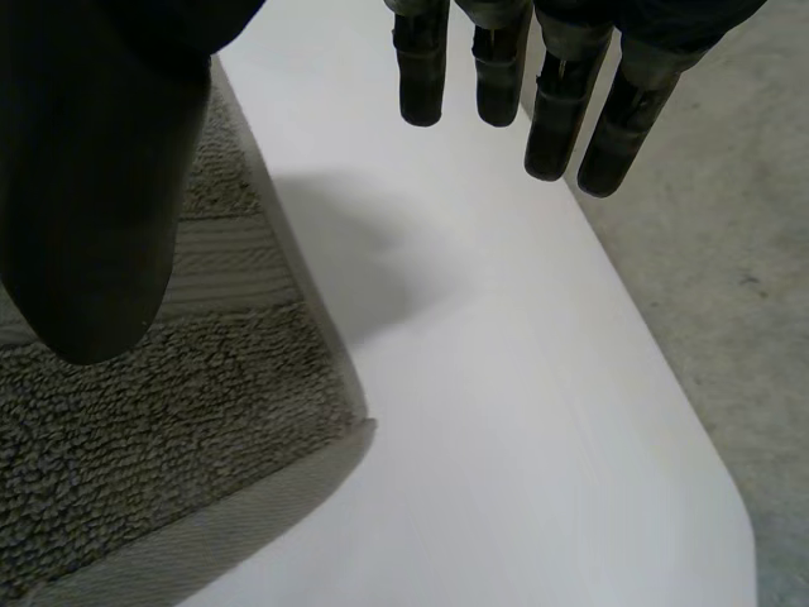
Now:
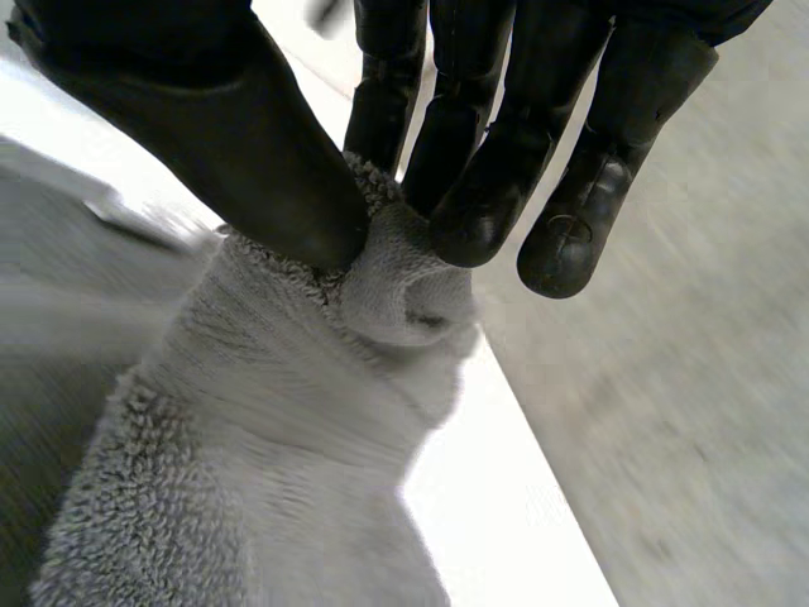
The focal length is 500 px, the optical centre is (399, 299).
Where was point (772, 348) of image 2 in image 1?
out of view
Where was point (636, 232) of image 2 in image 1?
out of view
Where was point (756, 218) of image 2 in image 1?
out of view
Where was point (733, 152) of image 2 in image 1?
out of view
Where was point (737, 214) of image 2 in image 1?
out of view
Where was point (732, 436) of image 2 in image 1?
out of view
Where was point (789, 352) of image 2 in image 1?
out of view
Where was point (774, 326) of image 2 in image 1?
out of view
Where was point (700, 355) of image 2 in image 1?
out of view
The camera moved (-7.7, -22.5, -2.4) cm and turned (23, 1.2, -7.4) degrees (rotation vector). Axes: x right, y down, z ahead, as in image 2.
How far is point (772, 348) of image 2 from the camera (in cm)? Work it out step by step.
In image 1: out of view, so can't triangulate
Depth: about 54.1 cm
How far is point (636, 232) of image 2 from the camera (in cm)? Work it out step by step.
In image 1: out of view, so can't triangulate
Depth: about 63.4 cm
